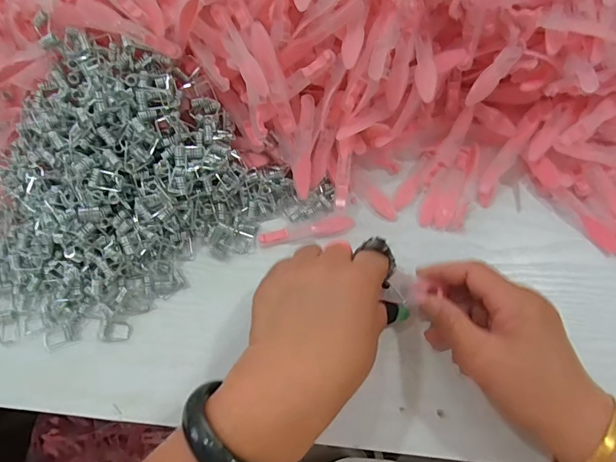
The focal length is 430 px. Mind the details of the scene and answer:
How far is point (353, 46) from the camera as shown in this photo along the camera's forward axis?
1.015 feet

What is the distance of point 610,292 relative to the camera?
1.075 ft

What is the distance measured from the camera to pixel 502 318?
25.9 centimetres

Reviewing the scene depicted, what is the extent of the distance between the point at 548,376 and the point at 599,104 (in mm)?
229

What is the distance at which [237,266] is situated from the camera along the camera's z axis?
0.344 meters

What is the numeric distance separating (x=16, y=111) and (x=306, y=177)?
0.807 ft

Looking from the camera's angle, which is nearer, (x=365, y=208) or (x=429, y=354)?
(x=429, y=354)

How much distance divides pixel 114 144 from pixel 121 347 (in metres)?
0.151

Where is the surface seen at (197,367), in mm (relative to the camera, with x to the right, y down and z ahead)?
(-81, 100, 316)

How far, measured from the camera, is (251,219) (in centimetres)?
35.1

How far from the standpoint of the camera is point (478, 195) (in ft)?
1.160

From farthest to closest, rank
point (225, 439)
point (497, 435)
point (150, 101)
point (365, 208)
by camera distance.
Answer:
point (365, 208)
point (150, 101)
point (497, 435)
point (225, 439)

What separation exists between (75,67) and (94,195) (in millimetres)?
100

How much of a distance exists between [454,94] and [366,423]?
265 millimetres

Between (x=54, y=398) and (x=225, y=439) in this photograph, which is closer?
(x=225, y=439)

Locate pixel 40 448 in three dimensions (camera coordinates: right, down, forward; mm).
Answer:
(-578, 469, 930)

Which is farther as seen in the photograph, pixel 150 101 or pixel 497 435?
pixel 150 101

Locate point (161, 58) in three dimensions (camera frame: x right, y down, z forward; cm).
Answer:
(-10.9, -12.8, 32.0)

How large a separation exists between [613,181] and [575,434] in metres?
0.207

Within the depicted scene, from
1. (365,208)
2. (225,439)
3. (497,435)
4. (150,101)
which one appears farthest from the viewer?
(365,208)

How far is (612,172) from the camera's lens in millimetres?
340

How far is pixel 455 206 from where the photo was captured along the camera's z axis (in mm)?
348

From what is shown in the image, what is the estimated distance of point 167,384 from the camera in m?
0.312
